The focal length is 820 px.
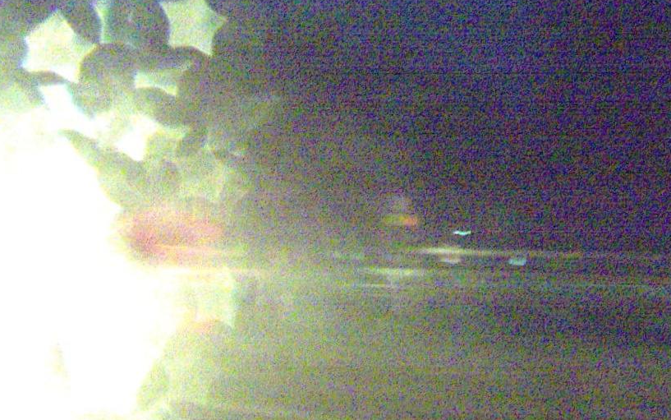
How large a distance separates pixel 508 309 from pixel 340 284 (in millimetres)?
3722

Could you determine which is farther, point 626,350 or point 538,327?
point 538,327

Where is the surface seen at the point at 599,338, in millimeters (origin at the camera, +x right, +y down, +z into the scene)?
(4473, 2115, 13418)

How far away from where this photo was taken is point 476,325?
50.1ft

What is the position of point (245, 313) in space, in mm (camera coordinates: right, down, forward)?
(-1892, 2169, 17998)

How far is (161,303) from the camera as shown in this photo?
20057 mm

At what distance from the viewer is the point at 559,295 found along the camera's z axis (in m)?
14.2

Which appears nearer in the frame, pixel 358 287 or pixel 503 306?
pixel 503 306

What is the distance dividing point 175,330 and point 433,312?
5.49 m

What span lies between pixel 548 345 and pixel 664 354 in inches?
68.3

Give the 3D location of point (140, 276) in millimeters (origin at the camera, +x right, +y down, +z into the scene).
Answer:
(-4520, 1534, 20134)

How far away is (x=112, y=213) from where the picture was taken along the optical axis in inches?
2222

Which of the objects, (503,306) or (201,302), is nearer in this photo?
(503,306)

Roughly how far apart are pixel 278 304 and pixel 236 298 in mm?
1578

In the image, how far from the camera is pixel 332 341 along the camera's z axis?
12.7 metres

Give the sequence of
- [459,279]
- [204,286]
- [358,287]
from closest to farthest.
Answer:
[459,279]
[358,287]
[204,286]

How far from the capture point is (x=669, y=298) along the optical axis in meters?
13.2

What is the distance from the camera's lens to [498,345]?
40.7 feet

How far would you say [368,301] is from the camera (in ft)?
54.3

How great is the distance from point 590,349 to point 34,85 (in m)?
77.3

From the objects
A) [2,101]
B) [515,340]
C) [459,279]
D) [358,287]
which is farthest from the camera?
[2,101]

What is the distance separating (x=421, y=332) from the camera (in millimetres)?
14389

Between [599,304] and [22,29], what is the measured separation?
7311cm
